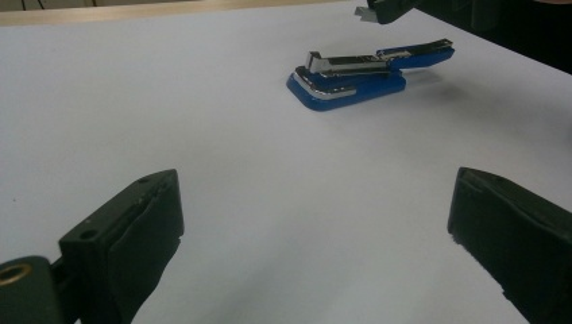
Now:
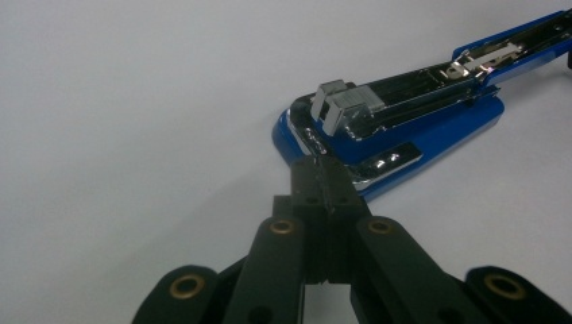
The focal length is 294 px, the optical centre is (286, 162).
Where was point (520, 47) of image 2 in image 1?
[411, 53]
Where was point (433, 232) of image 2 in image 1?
[361, 121]
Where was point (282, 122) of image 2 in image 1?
[292, 76]
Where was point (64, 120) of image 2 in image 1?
[191, 70]
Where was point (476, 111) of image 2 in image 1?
[389, 80]
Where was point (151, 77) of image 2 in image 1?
[226, 58]
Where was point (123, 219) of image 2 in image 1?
[224, 102]
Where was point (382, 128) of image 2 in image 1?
[337, 74]
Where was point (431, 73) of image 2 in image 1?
[362, 57]
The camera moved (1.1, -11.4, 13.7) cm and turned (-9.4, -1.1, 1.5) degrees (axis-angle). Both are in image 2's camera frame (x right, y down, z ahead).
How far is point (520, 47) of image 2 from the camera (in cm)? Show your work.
Match in image 1: (411, 53)
Lens distortion: small
Without the rotation = (411, 53) rotated by (9.4, 1.1, -1.5) degrees = (424, -11)
Shift in x = 424 - 520 = -96 px
Pixels from centre = 424 - 286 = 138 px
Depth = (focal length · move right - pixels from centre · move ahead) / shift = (294 · 1.1 - 138 · 13.7) / (-96) = (323.4 - 1890.6) / (-96) = -1567.2 / (-96) = 16.3 cm
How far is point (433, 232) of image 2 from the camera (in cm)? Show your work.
Match in image 1: (361, 121)
Lens distortion: small
Without the rotation = (361, 121) rotated by (9.4, 1.1, -1.5) degrees = (368, 68)
Shift in y = 68 - 232 = -164 px
Pixels from centre = 68 - 162 = -94 px
Depth = (focal length · move down - pixels from centre · move ahead) / shift = (294 · (-11.4) - (-94) · 13.7) / (-164) = (-3351.6 - (-1287.8)) / (-164) = -2063.8 / (-164) = 12.6 cm
